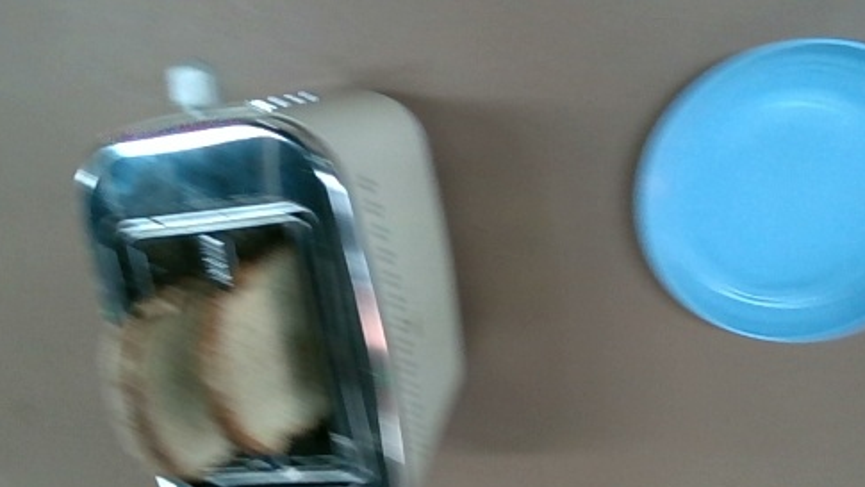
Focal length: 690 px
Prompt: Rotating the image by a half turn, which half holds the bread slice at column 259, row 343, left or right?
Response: right

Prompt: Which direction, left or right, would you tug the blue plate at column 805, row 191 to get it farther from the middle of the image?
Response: right

